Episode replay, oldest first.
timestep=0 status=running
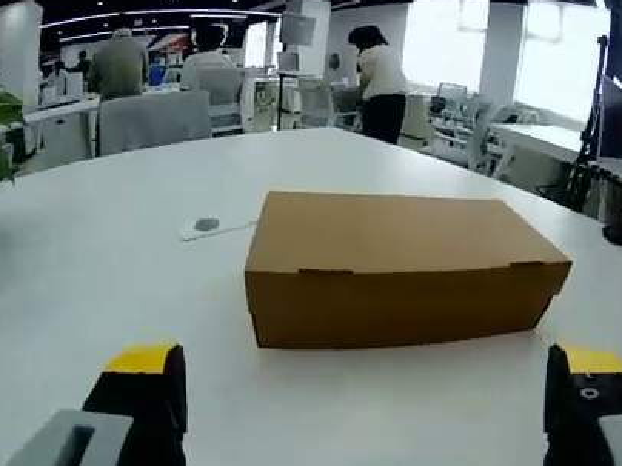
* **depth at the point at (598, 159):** 0.564 m
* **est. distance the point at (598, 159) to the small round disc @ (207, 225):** 0.892 m
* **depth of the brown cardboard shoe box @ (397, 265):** 0.245 m
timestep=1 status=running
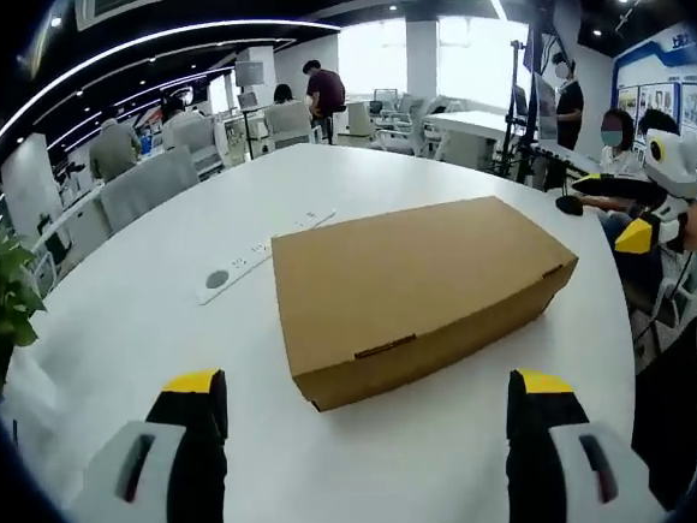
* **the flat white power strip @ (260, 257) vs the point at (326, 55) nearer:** the flat white power strip @ (260, 257)
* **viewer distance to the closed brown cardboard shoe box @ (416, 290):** 0.185 m
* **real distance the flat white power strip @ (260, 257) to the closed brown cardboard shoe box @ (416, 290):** 0.283 m
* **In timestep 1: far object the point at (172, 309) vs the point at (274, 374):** the point at (172, 309)
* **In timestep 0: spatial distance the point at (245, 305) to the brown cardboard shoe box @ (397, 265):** 0.175 m
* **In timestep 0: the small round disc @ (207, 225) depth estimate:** 0.491 m
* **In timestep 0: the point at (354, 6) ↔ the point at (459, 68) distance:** 3.081 m
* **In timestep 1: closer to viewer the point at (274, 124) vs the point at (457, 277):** the point at (457, 277)
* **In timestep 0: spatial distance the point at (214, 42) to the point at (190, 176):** 2.236 m
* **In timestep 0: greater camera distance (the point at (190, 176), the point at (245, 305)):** the point at (190, 176)
